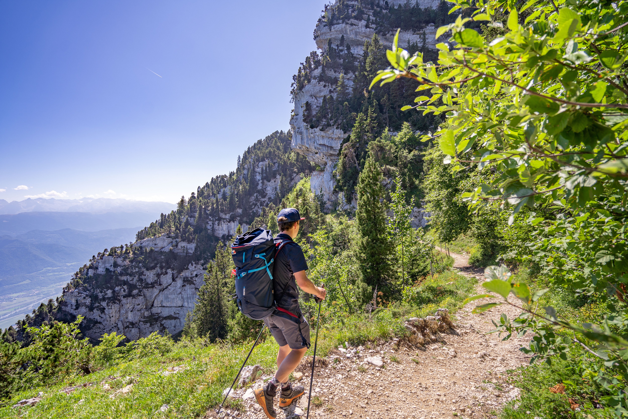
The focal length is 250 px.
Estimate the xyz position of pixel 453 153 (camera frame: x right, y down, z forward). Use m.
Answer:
(0.81, -0.32, 1.42)

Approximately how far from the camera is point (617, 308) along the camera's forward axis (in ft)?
7.11

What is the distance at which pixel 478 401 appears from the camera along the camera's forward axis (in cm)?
386

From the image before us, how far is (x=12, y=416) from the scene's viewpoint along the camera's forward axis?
17.3 feet

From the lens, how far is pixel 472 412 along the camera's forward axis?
3662 mm

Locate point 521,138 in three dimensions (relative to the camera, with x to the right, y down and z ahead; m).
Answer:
(1.14, -0.39, 1.34)

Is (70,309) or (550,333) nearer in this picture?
(550,333)

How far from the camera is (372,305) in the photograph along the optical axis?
9.54 m

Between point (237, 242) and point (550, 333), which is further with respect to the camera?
point (237, 242)

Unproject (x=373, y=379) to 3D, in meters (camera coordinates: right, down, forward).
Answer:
(1.06, 3.01, 4.34)

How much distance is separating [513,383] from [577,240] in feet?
11.2

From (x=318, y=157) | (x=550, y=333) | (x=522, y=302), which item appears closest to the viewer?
(x=522, y=302)

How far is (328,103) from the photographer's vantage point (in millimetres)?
66500

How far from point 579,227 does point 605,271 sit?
82 centimetres

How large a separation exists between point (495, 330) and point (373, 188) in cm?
1208

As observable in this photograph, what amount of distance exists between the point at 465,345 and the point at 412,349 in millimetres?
1464

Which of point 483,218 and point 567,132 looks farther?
point 483,218

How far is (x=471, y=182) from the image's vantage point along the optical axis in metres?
12.2

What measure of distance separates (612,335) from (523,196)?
565 mm

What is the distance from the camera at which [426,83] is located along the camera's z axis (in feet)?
4.68

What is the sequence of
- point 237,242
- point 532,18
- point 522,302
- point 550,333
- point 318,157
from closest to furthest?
1. point 522,302
2. point 550,333
3. point 532,18
4. point 237,242
5. point 318,157

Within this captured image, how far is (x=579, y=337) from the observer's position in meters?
3.73

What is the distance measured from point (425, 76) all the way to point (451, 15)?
3741 inches
